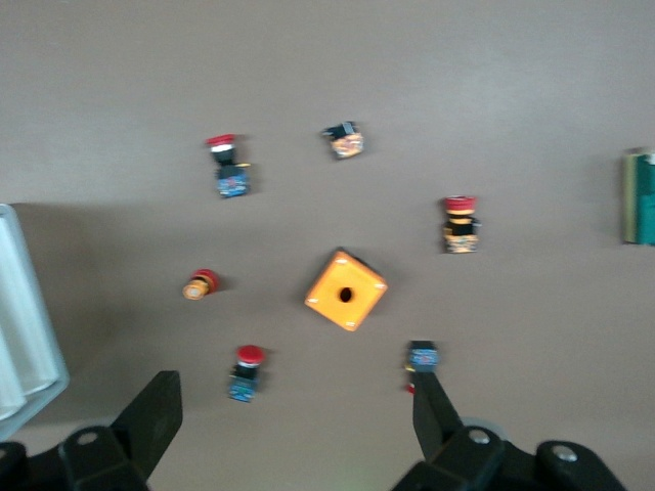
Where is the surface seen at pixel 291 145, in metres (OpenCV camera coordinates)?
(-0.052, -0.138, 0.527)

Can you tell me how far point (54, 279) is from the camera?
575 mm

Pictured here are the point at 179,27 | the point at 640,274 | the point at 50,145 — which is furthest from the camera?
the point at 640,274

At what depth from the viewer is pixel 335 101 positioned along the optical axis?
0.514 metres

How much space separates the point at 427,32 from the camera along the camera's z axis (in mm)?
493

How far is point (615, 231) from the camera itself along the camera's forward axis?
0.551 meters

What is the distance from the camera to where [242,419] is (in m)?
0.628

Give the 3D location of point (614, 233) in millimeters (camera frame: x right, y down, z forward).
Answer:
(399, -23, 552)

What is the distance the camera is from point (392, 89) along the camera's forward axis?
50.9cm

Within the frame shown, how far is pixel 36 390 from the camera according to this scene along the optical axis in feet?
1.866

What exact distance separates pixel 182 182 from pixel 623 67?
59.3 cm

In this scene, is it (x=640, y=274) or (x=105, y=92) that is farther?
(x=640, y=274)

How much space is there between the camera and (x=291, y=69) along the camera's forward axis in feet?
1.655

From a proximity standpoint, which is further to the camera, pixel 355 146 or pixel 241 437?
pixel 241 437

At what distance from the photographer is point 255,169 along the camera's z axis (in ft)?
1.754

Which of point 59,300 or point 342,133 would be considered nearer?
point 342,133

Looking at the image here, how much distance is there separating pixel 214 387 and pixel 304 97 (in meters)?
0.448

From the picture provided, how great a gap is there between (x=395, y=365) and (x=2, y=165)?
62.3cm

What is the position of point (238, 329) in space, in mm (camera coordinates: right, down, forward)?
(-136, 119, 591)

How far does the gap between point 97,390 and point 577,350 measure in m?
0.743

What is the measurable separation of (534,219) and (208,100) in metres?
0.470

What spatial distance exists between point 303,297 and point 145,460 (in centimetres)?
45.4

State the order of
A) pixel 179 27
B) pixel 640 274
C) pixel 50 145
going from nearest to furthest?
pixel 179 27 → pixel 50 145 → pixel 640 274
